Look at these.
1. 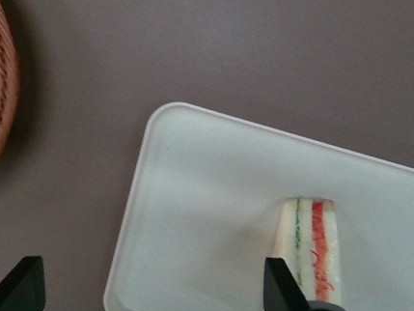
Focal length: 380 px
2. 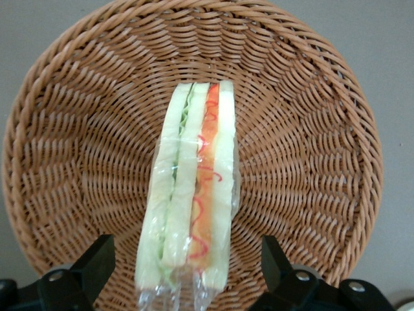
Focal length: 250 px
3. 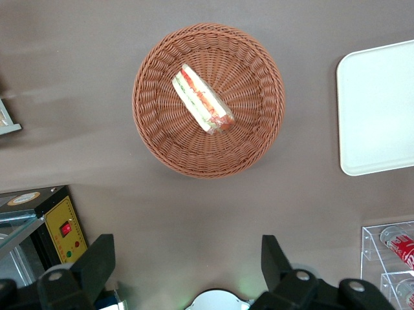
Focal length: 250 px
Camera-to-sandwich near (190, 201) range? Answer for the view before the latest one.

0.142 metres

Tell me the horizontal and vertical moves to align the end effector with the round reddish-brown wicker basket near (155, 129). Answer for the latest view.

0.097 metres to the left and 0.050 metres up

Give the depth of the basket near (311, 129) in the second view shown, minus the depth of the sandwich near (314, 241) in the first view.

-0.126 metres

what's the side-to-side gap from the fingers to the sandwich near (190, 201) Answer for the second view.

0.002 metres to the right

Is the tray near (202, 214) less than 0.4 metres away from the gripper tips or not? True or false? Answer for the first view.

true

